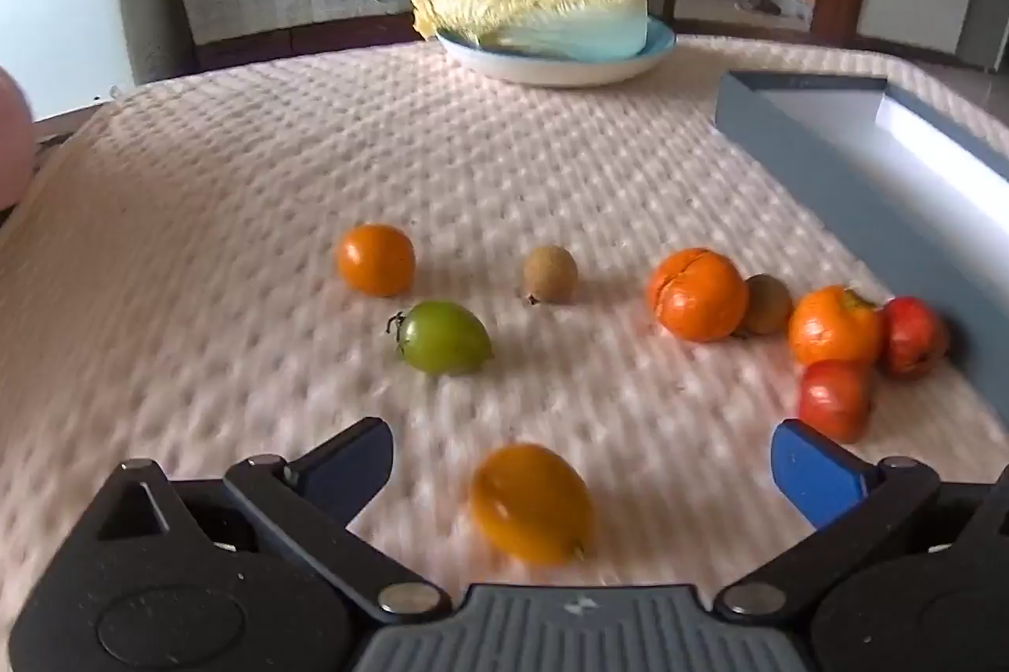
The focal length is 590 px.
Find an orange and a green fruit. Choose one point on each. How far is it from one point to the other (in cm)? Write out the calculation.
Orange: at (695, 293), depth ≈ 20.5 cm
Green fruit: at (438, 336), depth ≈ 18.7 cm
Offset across the image ≈ 8.8 cm
Depth offset = 20.5 − 18.7 = 1.8 cm
Straight-line distance = √(offset across the image² + depth offset²) = √(8.8² + 1.8²) = 9.0 cm
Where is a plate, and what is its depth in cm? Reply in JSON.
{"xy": [530, 70], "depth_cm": 35.5}
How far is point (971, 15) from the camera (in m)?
2.485
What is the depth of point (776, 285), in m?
0.217
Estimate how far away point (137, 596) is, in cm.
4.5
